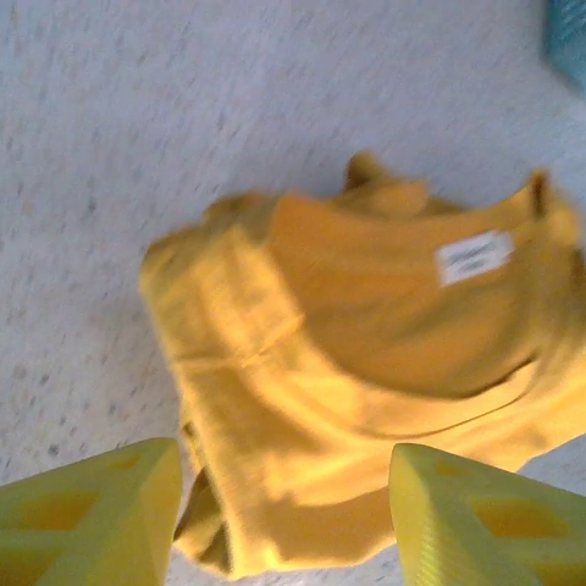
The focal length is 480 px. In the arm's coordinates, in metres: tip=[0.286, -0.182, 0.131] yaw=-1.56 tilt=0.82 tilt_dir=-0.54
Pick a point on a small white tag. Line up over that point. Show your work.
Small white tag: at (464, 259)
Where the gripper would land: (187, 437)
Error right in the picture ≈ 0.121 m
Error up in the picture ≈ 0.072 m
Picture right, in the arm's axes = (cos(yaw), sin(yaw)) = (cos(-1.56), sin(-1.56)) = (0.011, -1.000)
Picture up, in the arm's axes = (-sin(yaw), cos(yaw)) = (1.000, 0.011)
Move = error right * picture right + error up * picture up = 0.121 * (0.011, -1.000) + 0.072 * (1.000, 0.011) = (0.073, -0.120) m
Target = tip + move = (0.286, -0.182) + (0.073, -0.120) = (0.359, -0.302) m
Distance to move = sqrt(0.073^2 + (-0.120)^2) = 0.140 m
Lined up before moving (within 0.02 m)? 0.140 >= 0.02, so no
